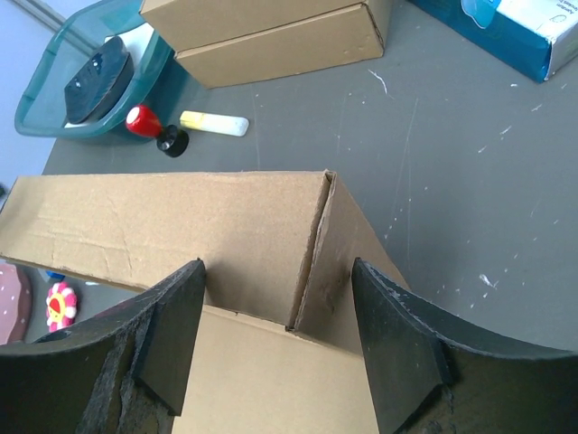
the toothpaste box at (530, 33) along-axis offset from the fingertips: 0.189 m.
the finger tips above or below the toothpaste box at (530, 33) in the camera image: Below.
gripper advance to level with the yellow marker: 0.296 m.
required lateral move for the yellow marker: Left.
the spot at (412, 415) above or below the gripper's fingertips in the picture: Below.
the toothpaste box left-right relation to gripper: Right.
